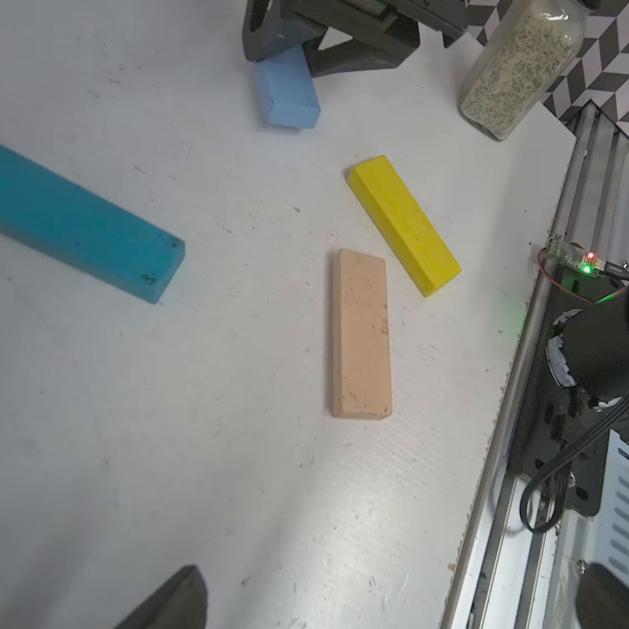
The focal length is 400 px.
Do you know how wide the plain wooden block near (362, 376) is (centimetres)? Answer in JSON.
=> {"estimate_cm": 3.1}
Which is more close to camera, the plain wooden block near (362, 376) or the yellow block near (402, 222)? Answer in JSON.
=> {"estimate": "plain wooden block"}
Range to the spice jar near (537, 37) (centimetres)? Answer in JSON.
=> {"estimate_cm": 27.2}
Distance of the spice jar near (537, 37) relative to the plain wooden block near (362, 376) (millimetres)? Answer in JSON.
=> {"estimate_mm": 249}
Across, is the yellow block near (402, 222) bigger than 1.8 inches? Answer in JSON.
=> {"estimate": false}
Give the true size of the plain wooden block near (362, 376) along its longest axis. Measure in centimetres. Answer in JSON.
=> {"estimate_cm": 8.9}
